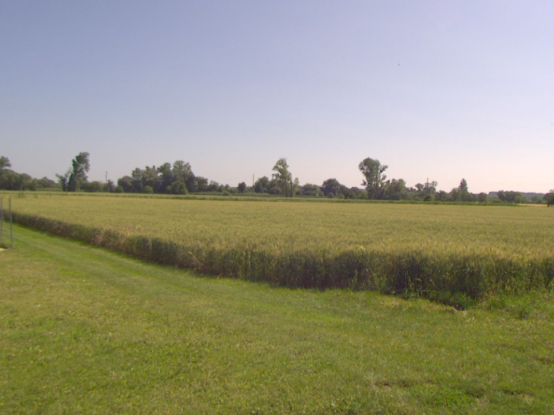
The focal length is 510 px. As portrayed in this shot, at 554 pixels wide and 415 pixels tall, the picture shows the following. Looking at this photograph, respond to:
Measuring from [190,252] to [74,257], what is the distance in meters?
4.79

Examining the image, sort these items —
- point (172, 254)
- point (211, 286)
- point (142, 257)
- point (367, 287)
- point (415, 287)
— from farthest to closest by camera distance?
point (142, 257), point (172, 254), point (211, 286), point (367, 287), point (415, 287)

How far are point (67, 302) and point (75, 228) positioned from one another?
16.6 meters

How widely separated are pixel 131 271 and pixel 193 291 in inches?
139

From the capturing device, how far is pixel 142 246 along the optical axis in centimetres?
1754

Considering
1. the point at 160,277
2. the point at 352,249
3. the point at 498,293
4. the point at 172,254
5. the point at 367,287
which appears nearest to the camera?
the point at 498,293

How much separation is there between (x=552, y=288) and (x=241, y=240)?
25.9 ft

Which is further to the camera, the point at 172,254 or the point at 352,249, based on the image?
the point at 172,254

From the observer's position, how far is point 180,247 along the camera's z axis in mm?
15418

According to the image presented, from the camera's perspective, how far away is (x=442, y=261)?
8.32m

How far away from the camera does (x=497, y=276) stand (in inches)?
310

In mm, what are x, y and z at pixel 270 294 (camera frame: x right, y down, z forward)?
(-123, 1631, 10079)

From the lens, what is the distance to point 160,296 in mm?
9772

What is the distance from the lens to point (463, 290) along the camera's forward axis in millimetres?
7895

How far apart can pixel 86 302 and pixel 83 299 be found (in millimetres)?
348

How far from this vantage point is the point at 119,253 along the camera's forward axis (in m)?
18.6

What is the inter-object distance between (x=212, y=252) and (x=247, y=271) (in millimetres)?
1734

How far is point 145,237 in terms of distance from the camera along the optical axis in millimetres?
17415

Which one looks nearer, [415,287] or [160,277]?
[415,287]

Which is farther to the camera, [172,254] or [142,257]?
[142,257]

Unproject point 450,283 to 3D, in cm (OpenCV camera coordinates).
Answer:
(276, 117, 805)

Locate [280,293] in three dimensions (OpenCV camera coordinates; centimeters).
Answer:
(8, 158, 983)

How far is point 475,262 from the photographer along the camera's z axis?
26.1ft
